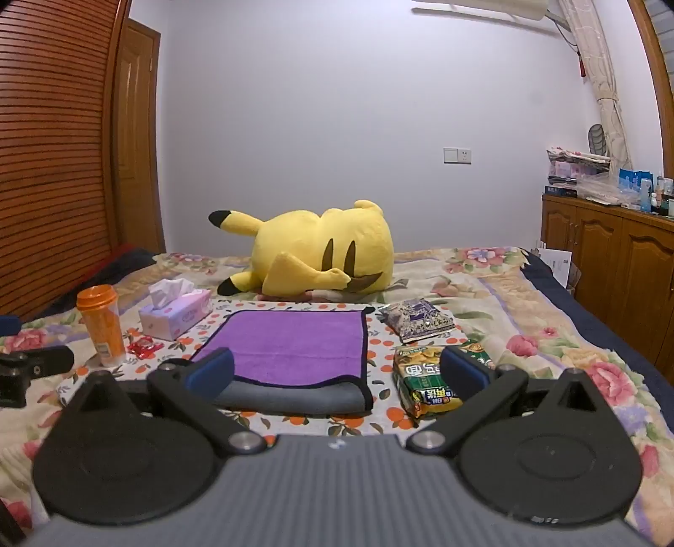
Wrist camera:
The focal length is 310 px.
Query: Between pixel (146, 106) and pixel (197, 259), how far is it in m? Format: JSON
Result: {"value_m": 1.42}
Query: Using depth, how far is pixel (359, 349) from pixel (437, 80) in m? Format: JSON
Result: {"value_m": 1.76}
Query: distance from camera to pixel (276, 279) in m? Format: JSON
Result: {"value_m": 0.76}
